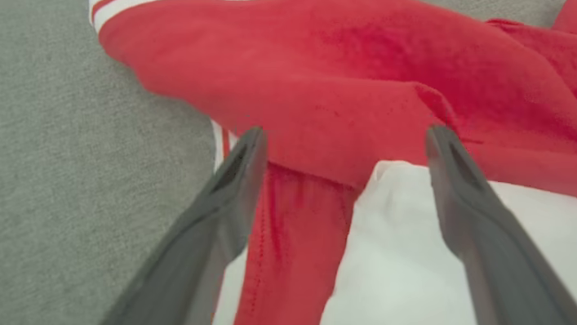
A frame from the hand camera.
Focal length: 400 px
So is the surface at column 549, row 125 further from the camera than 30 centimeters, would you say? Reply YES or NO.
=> NO.
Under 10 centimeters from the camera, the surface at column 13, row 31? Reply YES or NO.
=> NO.
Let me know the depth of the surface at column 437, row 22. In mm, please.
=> Its depth is about 163 millimeters.
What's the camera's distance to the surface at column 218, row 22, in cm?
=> The surface at column 218, row 22 sits about 17.5 centimeters away.
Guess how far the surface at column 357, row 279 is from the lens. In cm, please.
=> Around 15.0 centimeters.
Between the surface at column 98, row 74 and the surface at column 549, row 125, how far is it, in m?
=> Around 0.214 meters.
